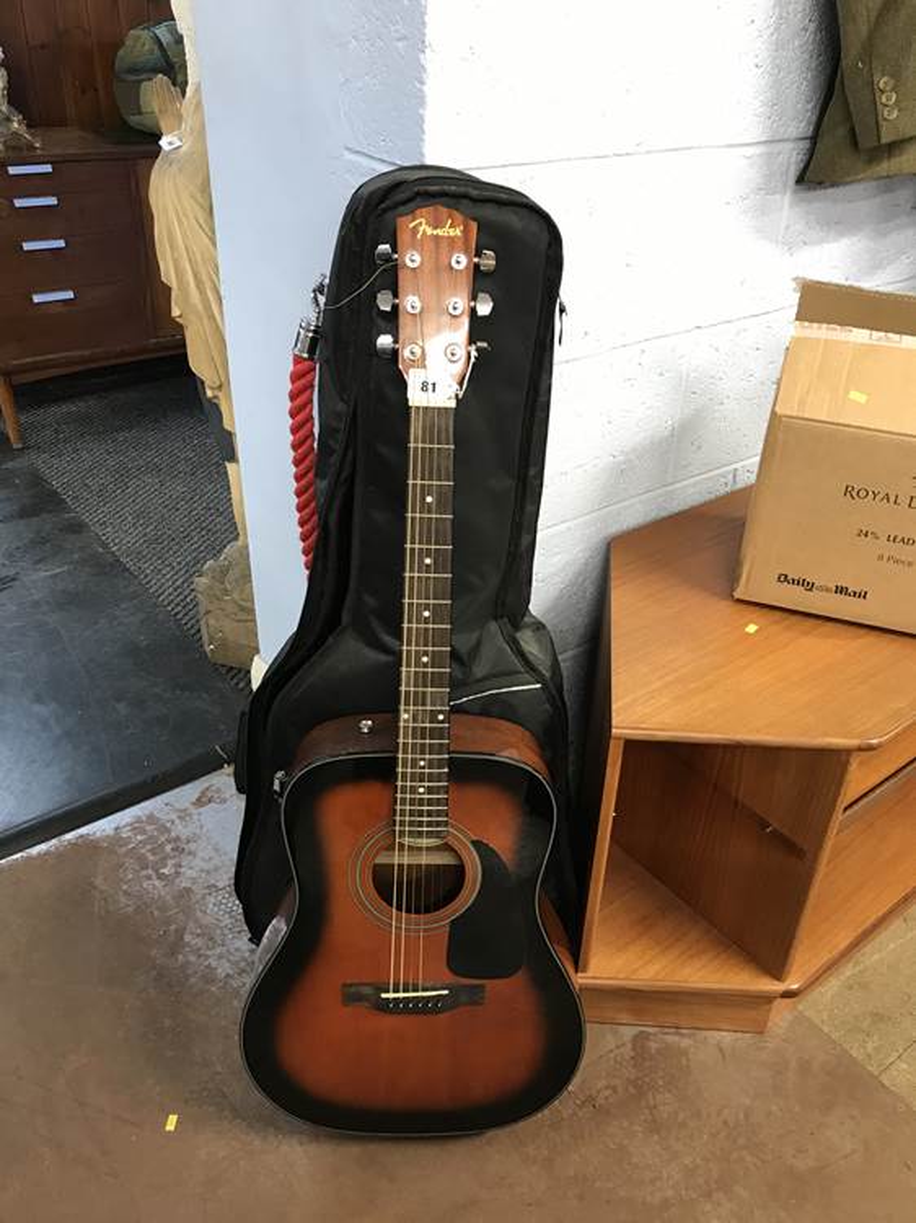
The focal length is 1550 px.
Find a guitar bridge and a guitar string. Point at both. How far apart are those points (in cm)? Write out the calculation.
Guitar bridge: at (413, 997), depth ≈ 174.0 cm
Guitar string: at (426, 635), depth ≈ 168.7 cm
Difference across the image ≈ 40.9 cm
Depth difference = 174.0 - 168.7 = 5.3 cm
Total distance = sqrt(difference across the image^2 + depth difference^2) = sqrt(40.9^2 + 5.3^2) = 41.2 cm
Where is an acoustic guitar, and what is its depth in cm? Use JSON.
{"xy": [418, 825], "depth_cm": 169.4}
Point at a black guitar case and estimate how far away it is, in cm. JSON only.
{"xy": [372, 519], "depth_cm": 171.9}
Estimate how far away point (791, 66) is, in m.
1.873
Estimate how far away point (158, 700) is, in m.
2.554
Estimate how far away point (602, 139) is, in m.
1.761
